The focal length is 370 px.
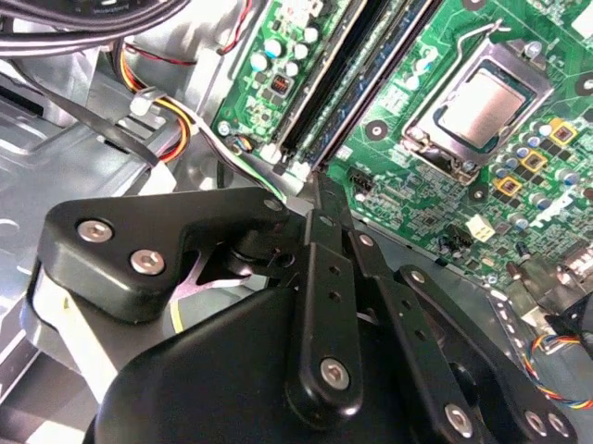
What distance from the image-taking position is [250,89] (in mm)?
196

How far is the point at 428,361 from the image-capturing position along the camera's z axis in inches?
3.13

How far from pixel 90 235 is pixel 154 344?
0.084 feet

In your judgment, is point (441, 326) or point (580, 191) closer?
point (441, 326)

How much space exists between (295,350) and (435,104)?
0.537ft

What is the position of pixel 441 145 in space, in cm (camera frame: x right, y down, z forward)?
(8.0, -4.0, 20.1)

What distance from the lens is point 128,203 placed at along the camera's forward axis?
88 millimetres

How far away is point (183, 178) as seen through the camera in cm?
24.0

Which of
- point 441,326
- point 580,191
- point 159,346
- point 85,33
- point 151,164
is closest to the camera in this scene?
point 159,346

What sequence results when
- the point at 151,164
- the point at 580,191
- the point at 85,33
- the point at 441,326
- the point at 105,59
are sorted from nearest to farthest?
the point at 441,326 < the point at 85,33 < the point at 151,164 < the point at 105,59 < the point at 580,191

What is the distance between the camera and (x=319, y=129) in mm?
202

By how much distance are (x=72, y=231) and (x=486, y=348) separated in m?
0.107

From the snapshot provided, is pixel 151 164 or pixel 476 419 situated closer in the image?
pixel 476 419

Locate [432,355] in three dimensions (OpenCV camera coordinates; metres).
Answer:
(0.031, 0.031, 0.082)

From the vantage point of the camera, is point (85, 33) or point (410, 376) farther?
point (85, 33)

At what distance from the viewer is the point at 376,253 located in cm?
12.6

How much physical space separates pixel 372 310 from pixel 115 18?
0.132m

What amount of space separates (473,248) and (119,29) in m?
0.230

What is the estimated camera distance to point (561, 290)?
224mm

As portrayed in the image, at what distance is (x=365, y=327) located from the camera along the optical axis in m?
0.093

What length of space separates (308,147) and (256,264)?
109 millimetres

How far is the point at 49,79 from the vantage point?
157mm

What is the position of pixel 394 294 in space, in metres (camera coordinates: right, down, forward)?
(0.027, 0.020, 0.098)
